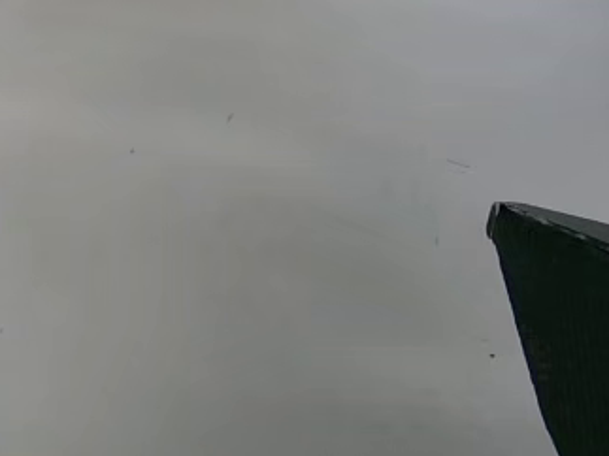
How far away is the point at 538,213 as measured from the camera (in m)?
0.098

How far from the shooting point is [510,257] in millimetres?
103

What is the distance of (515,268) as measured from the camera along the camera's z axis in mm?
102

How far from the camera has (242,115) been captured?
0.189 metres

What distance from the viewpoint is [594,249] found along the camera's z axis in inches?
3.33

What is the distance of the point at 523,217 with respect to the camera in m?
0.099

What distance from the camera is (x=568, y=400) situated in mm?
88
